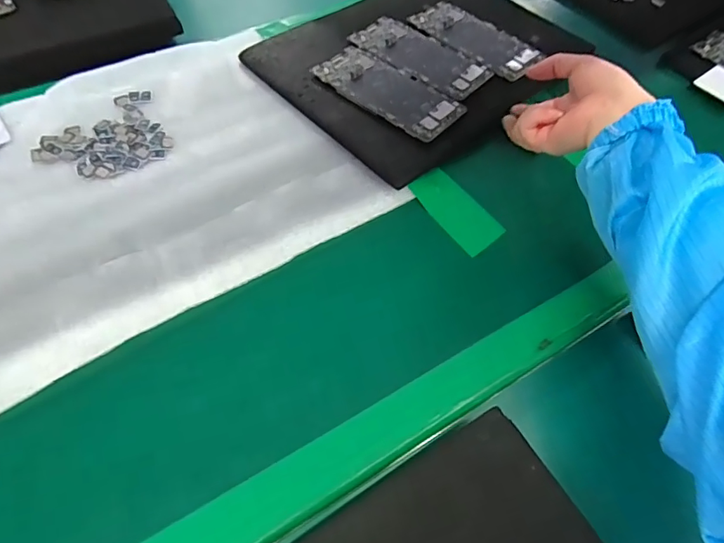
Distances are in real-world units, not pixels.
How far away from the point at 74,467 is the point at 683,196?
0.425 metres

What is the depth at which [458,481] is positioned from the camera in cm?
30.9

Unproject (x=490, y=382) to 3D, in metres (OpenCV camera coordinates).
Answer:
(0.095, 0.082, 0.352)

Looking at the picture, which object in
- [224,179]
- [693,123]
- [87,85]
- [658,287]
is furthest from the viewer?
[693,123]

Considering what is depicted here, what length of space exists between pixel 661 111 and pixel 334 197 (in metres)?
0.263

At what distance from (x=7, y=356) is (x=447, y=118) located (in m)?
0.418

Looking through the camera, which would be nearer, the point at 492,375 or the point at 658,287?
the point at 658,287

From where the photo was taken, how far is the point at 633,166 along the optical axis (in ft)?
1.080

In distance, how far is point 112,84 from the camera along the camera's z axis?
485mm

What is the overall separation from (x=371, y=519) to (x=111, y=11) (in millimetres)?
595

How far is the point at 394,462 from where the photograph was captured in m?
0.319

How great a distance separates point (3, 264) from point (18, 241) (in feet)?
0.071

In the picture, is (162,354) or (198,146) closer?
(162,354)

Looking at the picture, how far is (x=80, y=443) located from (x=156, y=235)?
0.553 ft

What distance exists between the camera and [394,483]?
31.2 centimetres

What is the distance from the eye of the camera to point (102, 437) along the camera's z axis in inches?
12.52

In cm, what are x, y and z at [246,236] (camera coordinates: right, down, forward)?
(-9.9, -3.0, 40.7)

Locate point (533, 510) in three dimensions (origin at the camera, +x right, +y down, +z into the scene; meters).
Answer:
(0.106, 0.147, 0.291)

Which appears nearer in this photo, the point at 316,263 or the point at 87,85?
the point at 316,263

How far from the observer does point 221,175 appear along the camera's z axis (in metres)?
0.442

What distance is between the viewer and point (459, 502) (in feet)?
0.991

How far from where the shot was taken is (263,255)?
0.396 m

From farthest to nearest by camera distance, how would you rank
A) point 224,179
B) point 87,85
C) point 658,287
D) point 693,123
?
1. point 693,123
2. point 87,85
3. point 224,179
4. point 658,287
